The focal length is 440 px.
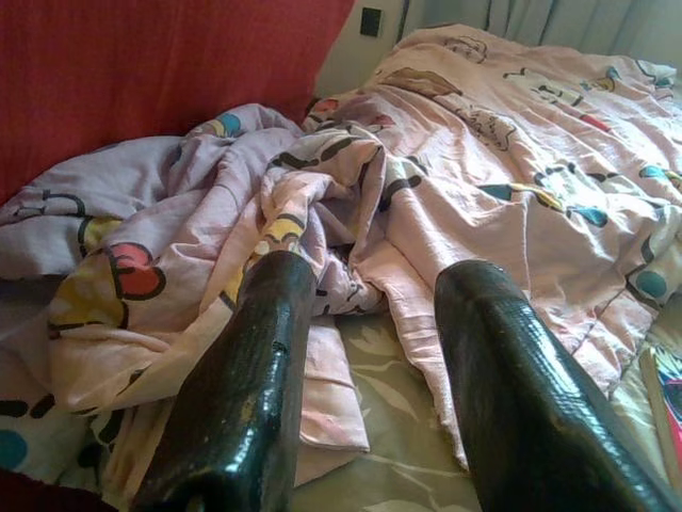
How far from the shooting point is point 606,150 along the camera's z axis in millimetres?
693

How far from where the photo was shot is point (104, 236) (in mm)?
304

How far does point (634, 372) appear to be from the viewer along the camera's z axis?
1.171ft

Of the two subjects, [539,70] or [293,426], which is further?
[539,70]

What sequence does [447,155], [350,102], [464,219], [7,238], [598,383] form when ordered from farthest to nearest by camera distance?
[350,102] → [447,155] → [464,219] → [598,383] → [7,238]

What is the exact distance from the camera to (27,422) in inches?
10.31

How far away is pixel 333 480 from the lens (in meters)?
0.284

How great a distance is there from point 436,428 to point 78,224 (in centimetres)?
28.8

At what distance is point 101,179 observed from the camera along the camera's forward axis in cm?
33.1

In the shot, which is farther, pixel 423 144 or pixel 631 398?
pixel 423 144

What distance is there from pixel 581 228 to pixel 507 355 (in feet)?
1.288

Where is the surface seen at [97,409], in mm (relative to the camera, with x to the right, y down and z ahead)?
(-127, 78, 220)

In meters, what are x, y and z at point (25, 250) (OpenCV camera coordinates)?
(-0.210, -0.005, 0.282)

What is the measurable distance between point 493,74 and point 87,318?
953mm

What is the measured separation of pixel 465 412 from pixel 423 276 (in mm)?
269

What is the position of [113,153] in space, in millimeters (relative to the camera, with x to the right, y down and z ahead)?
(-195, -89, 362)

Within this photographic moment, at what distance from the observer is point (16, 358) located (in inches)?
10.74

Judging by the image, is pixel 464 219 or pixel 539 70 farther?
pixel 539 70

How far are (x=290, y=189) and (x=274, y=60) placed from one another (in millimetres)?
299

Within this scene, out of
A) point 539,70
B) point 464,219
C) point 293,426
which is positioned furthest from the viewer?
point 539,70

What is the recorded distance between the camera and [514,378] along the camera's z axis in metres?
0.063

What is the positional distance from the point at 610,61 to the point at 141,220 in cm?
120.1

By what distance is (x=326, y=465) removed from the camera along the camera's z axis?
275 millimetres
